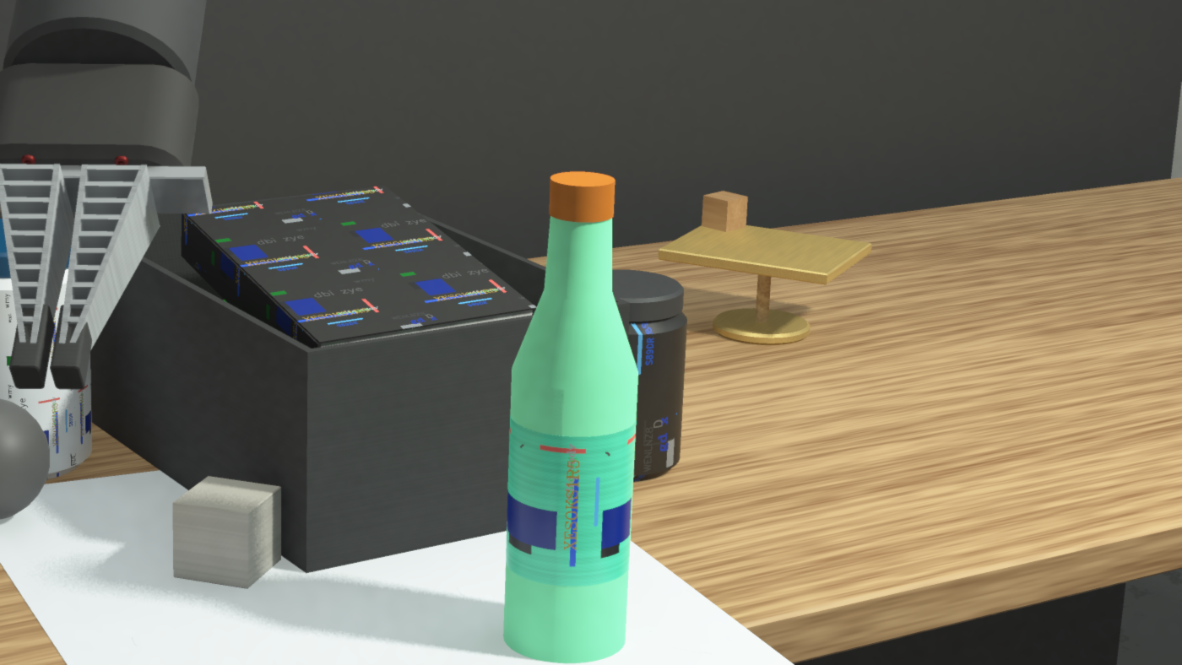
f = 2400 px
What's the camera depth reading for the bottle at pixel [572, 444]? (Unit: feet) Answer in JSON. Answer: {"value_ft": 3.7}
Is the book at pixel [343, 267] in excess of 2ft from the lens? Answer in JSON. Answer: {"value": true}
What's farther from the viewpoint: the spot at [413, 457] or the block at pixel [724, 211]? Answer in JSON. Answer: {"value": "block at pixel [724, 211]"}
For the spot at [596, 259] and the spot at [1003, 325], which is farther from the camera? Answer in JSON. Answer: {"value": "spot at [1003, 325]"}
